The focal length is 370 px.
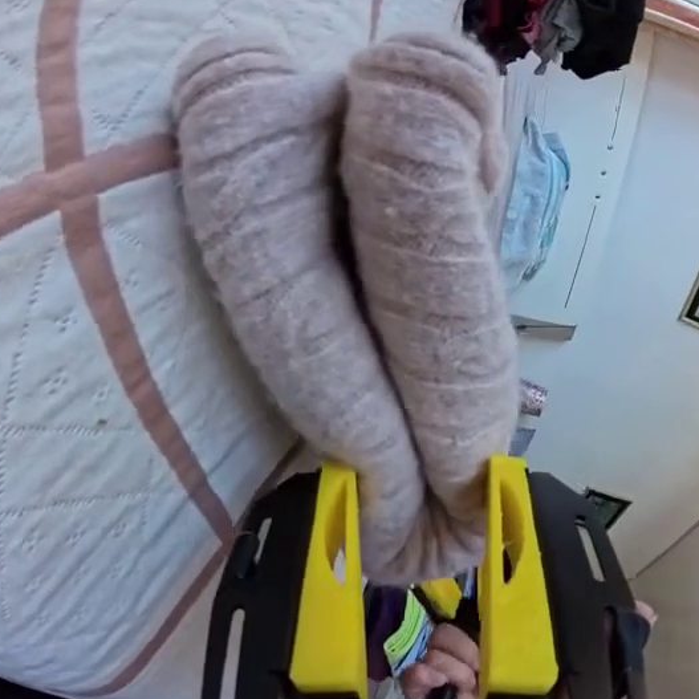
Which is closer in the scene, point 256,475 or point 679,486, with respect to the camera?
point 256,475

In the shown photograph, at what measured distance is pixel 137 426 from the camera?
122mm

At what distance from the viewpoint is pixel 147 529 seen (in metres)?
0.129

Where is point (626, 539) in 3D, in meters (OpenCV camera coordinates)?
(2.611, 1.628, 2.528)

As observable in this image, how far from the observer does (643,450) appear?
82.35 inches

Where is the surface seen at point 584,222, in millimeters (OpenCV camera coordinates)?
(1118, -716, 1634)

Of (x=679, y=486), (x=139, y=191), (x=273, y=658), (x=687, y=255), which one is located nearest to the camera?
(x=273, y=658)

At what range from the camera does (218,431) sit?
16.1 centimetres

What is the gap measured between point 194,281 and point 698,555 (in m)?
3.719

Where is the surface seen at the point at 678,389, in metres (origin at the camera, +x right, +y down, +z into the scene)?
(2.067, 0.098, 1.791)

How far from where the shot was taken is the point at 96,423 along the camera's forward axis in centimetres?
10.6

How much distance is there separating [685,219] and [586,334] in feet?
2.933

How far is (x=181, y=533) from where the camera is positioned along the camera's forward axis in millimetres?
146

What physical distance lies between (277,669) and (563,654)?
0.184 ft

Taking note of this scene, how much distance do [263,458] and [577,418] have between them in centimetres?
263.6

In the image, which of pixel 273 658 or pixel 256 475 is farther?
pixel 256 475

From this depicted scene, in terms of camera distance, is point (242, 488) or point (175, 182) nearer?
point (175, 182)

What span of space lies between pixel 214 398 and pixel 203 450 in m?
0.023

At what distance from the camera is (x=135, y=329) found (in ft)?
0.383

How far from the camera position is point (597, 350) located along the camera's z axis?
1.970 m

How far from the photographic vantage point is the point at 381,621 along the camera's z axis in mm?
518

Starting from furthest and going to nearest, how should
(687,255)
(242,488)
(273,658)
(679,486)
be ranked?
1. (679,486)
2. (687,255)
3. (242,488)
4. (273,658)
